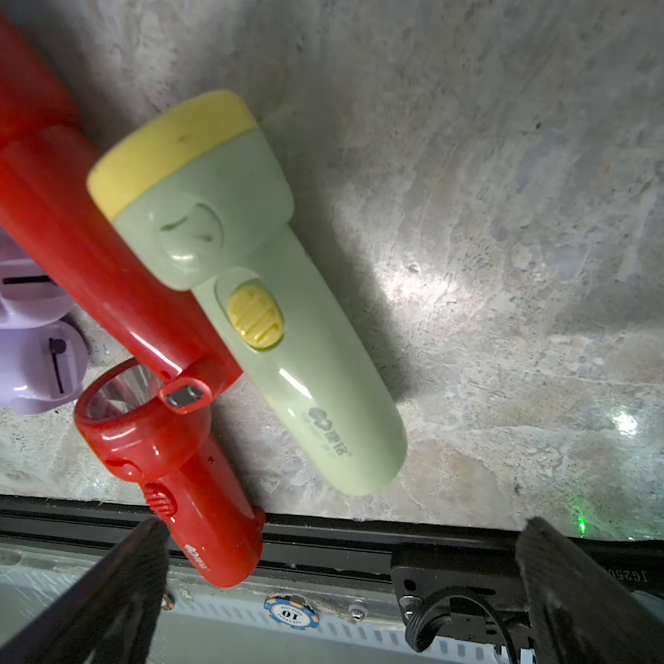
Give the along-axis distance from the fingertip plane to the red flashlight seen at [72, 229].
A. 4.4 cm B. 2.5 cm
A.
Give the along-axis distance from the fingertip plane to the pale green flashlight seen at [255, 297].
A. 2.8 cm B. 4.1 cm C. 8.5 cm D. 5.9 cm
A.
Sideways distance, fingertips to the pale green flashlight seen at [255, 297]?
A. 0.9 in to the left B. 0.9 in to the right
A.
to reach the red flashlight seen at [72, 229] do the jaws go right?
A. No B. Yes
A.
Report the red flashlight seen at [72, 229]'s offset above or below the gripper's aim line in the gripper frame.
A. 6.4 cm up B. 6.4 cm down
A.
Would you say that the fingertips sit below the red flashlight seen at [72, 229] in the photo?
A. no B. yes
B.
